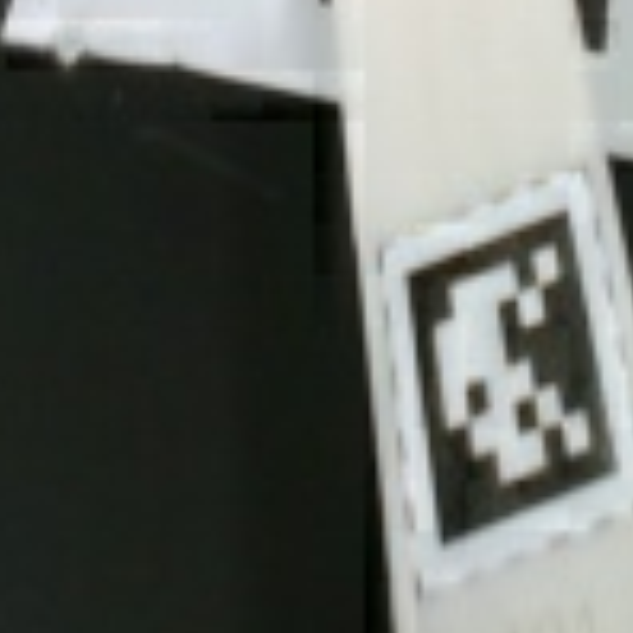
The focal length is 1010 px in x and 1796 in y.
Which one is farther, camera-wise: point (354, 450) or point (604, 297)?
point (354, 450)
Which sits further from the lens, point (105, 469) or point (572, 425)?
point (105, 469)
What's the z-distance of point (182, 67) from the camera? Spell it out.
seven inches
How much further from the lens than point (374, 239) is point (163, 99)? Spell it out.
two inches
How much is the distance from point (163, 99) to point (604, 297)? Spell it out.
three inches
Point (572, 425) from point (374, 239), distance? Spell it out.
one inch
